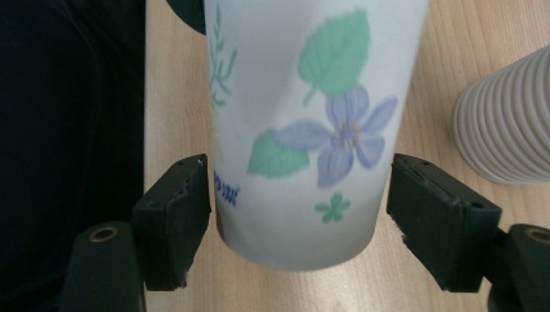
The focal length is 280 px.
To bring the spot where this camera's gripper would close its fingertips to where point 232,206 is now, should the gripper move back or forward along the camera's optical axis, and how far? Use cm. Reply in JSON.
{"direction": "back", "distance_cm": 3.1}

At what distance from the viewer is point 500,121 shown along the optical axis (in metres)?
0.148

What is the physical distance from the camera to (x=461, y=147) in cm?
17.6

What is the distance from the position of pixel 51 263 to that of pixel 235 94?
0.209 meters

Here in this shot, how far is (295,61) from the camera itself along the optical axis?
61 millimetres

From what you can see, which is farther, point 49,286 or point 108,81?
point 108,81

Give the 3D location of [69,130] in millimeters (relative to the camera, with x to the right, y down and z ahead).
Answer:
(-149, -18, 204)

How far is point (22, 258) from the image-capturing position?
0.601ft

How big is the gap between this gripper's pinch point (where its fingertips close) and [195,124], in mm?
78

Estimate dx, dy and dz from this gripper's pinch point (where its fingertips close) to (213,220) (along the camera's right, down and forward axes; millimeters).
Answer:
(-42, 29, 42)

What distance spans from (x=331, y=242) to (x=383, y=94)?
0.139 ft

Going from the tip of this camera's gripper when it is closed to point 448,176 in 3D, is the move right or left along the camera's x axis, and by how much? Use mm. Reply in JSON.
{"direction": "right", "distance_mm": 41}

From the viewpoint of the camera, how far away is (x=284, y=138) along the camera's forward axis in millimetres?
68

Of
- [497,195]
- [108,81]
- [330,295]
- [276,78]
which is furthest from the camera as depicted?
[108,81]

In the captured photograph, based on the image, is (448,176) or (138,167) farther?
(138,167)

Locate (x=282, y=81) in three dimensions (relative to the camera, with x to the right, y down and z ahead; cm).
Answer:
(0.2, -1.7, 6.3)

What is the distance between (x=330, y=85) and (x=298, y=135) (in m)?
0.014

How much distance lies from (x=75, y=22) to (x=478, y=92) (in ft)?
1.002

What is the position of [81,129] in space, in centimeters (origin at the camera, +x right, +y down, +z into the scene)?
(-14.4, -2.0, 20.8)

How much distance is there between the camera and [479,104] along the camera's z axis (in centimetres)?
16.3

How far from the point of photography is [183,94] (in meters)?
0.165

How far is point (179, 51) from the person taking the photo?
0.557 ft

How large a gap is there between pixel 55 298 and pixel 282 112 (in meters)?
0.225

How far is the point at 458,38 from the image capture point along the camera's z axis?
19.7cm

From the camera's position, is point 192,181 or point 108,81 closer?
point 192,181

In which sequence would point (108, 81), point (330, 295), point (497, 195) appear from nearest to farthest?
point (330, 295), point (497, 195), point (108, 81)

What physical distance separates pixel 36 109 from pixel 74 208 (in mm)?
73
